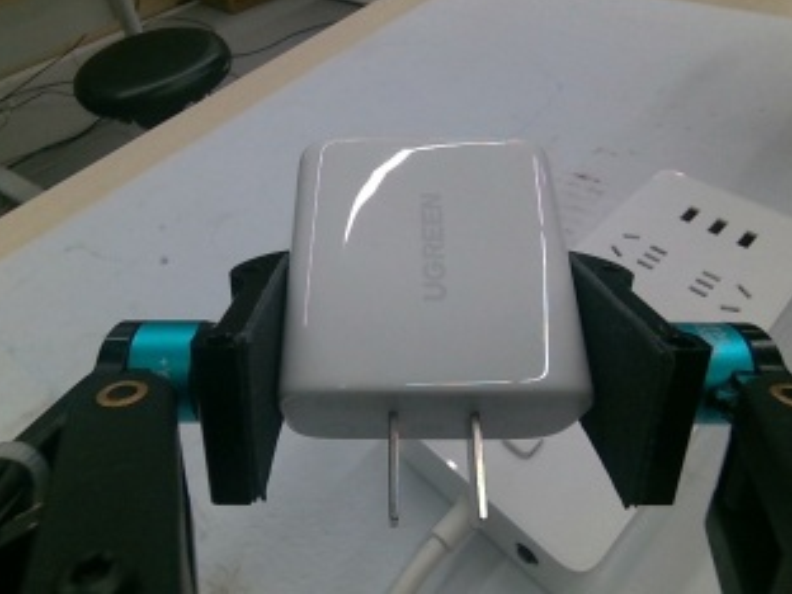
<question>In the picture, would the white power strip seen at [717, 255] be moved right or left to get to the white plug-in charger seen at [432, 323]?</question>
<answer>Left</answer>
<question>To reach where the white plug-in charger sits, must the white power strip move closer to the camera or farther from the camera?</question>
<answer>Closer</answer>
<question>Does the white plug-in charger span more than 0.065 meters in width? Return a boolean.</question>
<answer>False</answer>
